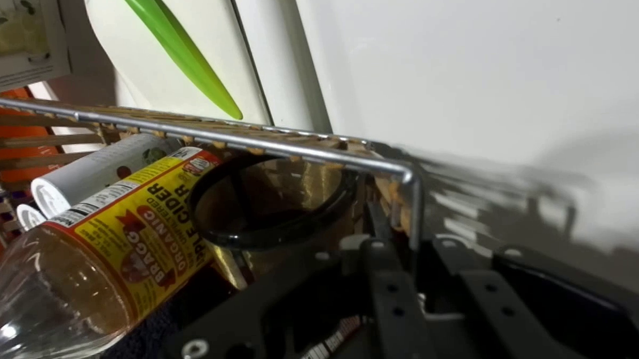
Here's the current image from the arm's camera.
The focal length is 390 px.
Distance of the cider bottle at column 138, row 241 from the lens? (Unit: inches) Approx. 7.9 inches
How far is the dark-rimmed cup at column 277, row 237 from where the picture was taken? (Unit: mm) Approx. 179 millimetres
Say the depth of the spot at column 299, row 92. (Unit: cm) Approx. 26.3 centimetres
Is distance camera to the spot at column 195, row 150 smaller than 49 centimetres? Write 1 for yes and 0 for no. 1
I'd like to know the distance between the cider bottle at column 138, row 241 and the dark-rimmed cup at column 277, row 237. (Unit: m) Approx. 0.077 metres
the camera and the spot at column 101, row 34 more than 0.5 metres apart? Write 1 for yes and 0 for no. 0
